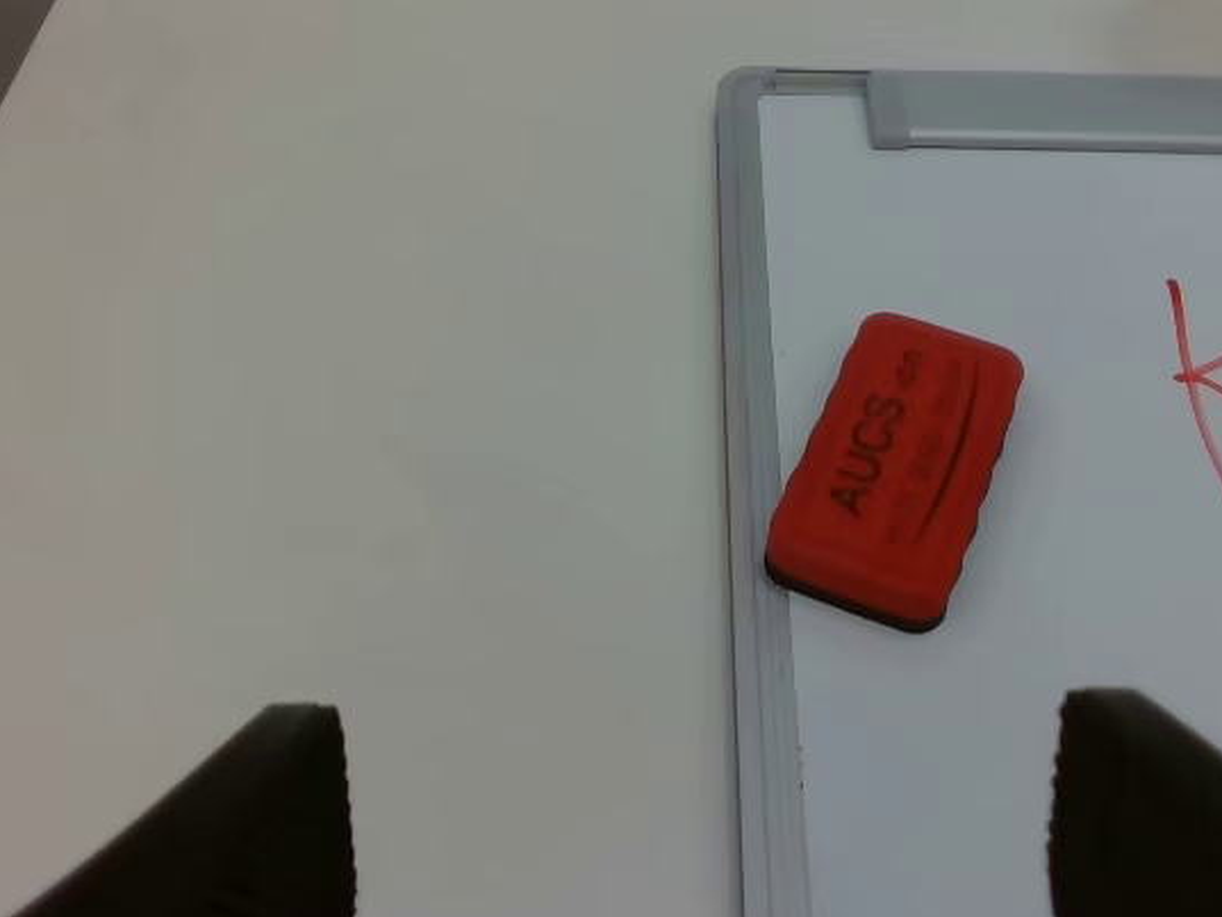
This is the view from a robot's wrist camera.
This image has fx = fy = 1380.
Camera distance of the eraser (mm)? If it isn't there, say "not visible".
437
